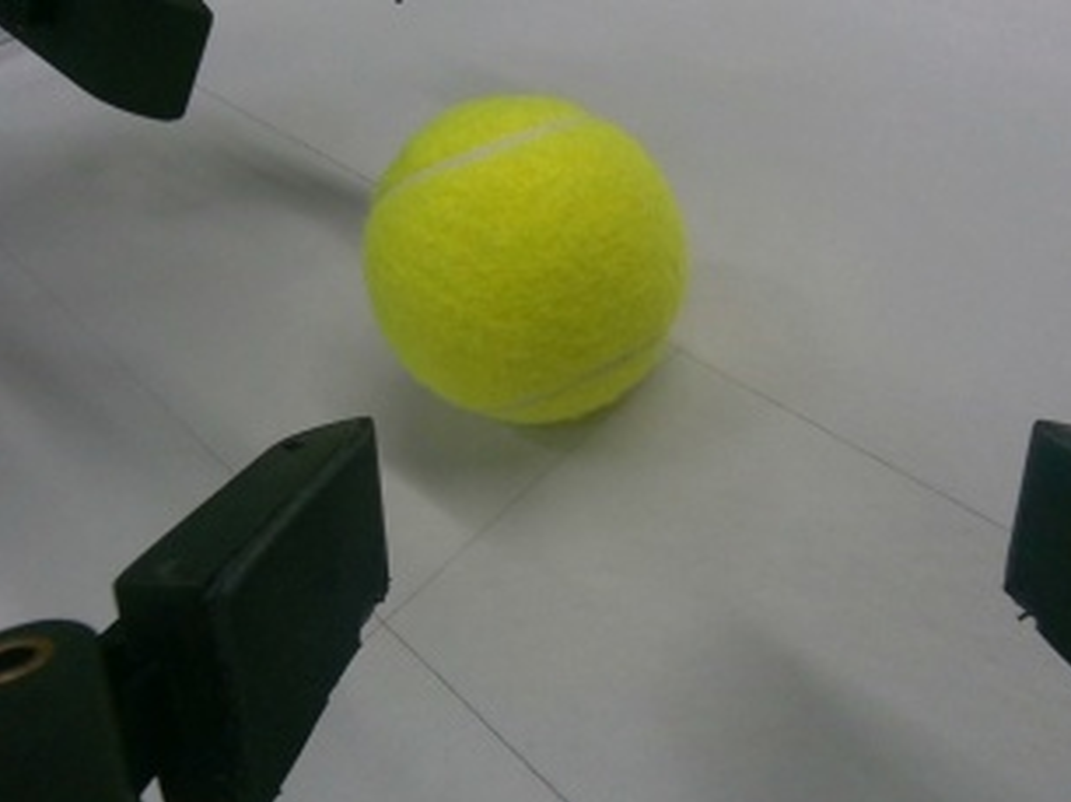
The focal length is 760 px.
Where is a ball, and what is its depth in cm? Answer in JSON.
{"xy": [526, 257], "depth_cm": 13.1}
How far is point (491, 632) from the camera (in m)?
0.15
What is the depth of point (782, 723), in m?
0.13
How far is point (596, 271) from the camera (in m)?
0.13
